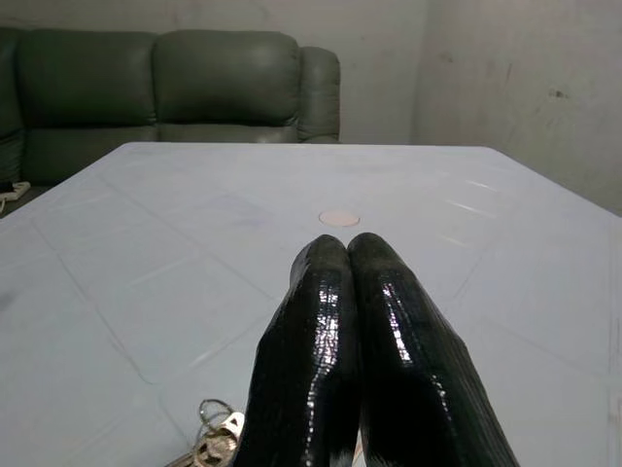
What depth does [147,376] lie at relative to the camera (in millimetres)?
244

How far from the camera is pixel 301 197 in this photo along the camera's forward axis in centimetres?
54.3

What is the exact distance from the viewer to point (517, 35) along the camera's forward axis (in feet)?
3.287

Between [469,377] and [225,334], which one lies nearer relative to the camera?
[469,377]

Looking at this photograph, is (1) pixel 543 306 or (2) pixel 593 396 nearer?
(2) pixel 593 396

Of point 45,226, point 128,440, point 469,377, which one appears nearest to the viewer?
point 469,377

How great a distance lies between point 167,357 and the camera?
25.9cm

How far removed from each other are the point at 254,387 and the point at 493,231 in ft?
1.526

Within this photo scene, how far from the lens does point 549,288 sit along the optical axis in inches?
13.93

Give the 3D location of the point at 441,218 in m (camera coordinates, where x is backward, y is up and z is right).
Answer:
(-0.495, 0.014, 0.164)

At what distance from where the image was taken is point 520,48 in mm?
986

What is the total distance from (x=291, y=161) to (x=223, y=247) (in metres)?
0.413

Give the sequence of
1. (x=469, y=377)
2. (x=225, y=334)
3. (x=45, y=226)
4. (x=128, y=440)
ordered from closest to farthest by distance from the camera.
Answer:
1. (x=469, y=377)
2. (x=128, y=440)
3. (x=225, y=334)
4. (x=45, y=226)

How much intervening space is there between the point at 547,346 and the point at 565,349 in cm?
1.1

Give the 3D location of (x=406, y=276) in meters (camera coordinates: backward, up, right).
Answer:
(-0.072, -0.009, 0.017)

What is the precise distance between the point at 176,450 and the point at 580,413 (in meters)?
0.227

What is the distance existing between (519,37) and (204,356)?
3.616ft

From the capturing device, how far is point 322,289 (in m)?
0.068

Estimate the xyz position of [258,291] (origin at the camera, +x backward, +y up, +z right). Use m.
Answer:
(-0.335, -0.053, -0.045)

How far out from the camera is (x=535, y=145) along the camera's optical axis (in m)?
0.920

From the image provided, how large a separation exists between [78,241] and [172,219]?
10.0 cm

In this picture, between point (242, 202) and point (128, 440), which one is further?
point (242, 202)

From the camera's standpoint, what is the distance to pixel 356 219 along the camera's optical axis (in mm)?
482
